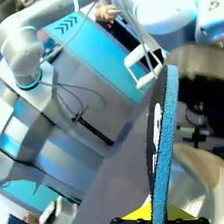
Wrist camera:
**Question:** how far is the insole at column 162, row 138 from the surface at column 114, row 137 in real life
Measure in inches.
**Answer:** 97.6in

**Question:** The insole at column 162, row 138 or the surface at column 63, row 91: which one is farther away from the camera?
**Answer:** the surface at column 63, row 91

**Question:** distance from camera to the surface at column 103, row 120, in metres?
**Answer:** 2.477m

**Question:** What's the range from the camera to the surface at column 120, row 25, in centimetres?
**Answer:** 261.7cm

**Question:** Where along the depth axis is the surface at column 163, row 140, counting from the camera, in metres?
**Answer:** 0.069m

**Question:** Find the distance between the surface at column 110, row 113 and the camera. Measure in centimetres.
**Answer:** 251.7cm

